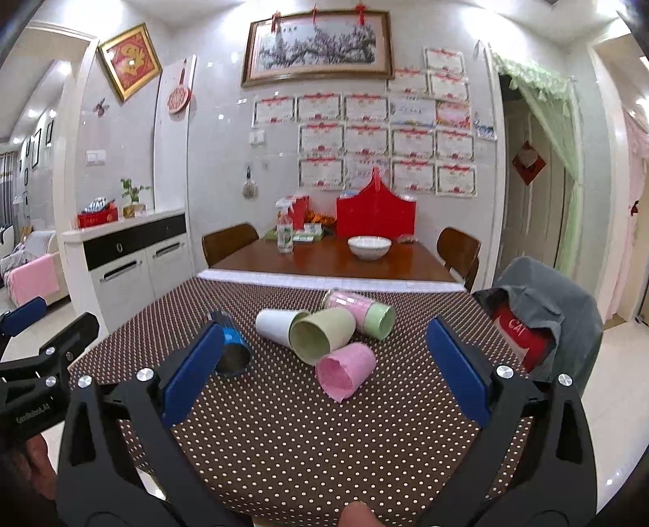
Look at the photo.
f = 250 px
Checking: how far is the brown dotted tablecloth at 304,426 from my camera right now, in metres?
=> 0.256 m.
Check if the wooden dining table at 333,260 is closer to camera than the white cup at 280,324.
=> No.
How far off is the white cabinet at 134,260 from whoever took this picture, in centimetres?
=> 111.4 cm.
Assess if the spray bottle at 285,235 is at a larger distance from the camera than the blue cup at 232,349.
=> Yes.
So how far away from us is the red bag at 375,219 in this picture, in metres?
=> 1.250 m.
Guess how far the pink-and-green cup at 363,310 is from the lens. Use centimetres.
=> 43.9 cm.
